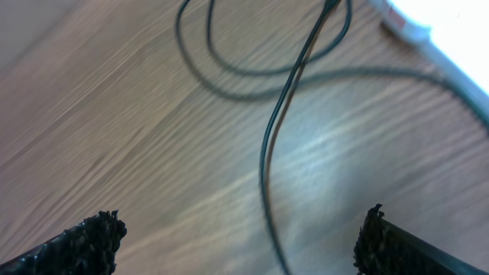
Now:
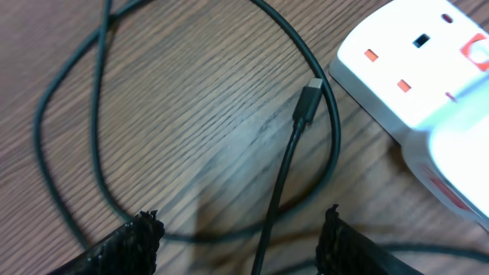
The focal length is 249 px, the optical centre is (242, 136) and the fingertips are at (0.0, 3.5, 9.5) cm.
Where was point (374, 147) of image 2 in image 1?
[371, 24]
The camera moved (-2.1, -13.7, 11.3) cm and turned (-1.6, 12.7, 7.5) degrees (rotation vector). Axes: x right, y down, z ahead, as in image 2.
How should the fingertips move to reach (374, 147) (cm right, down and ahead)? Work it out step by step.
Same point in image 1: (371, 24)
Lens distortion: small
With the camera's turn undone = (371, 24) rotated by (1.6, -12.7, -7.5) degrees = (294, 13)
Shift in y = 13 - 147 = -134 px
Pixels from centre = 13 - 136 = -123 px
Depth = (focal length * move down - pixels from centre * move ahead) / shift = (249 * (-13.7) - (-123) * 11.3) / (-134) = (-3411.3 - (-1389.9)) / (-134) = -2021.4 / (-134) = 15.1 cm
Right of the camera = (x - centre x) * depth / focal length = (374 - 242) * 15.1 / 249 = 8.0 cm
Down from the camera = (y - centre y) * depth / focal length = (147 - 136) * 15.1 / 249 = 0.7 cm
From the fingertips = (right, down, depth) - fingertips = (8.0, 0.7, 15.1) - (0.0, 3.5, 9.5) = (8.0, -2.8, 5.6) cm
Between the fingers? no
